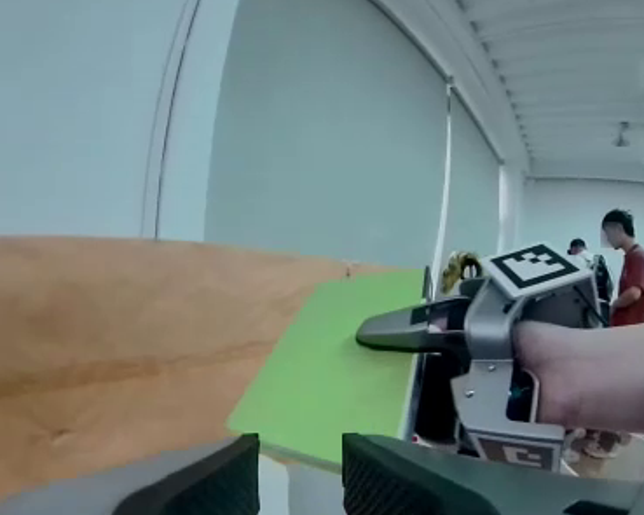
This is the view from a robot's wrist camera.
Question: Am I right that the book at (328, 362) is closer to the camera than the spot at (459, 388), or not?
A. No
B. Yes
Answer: A

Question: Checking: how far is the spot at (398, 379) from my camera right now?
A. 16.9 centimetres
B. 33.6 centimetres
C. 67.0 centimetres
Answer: A

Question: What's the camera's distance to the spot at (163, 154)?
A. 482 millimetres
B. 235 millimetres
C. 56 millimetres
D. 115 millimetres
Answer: A

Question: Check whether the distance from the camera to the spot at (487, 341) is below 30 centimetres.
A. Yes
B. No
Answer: A

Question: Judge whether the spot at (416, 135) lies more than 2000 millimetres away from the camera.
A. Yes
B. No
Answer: B

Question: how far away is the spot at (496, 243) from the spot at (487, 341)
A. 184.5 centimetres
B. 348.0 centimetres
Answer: B

